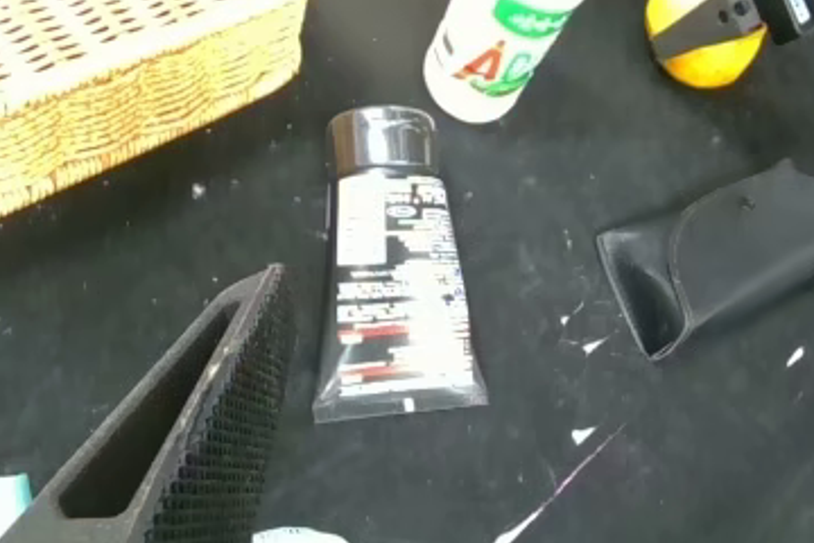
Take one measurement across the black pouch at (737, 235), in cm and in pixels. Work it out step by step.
Real size ≈ 6.5 cm
Opposite edges: (715, 190), (770, 299)
Size in the image = √((770 - 715)² + (299 - 190)²) = 122 px
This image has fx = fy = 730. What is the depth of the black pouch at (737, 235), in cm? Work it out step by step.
Distance from the camera = focal length · real size / size in the image = 730 · 6.5 / 122 = 38.9 cm
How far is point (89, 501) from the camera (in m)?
0.076
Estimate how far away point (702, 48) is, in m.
0.416
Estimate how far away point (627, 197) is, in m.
0.402
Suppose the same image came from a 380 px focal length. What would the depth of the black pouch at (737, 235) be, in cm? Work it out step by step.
Distance from the camera = focal length · real size / size in the image = 380 · 6.5 / 122 = 20.2 cm
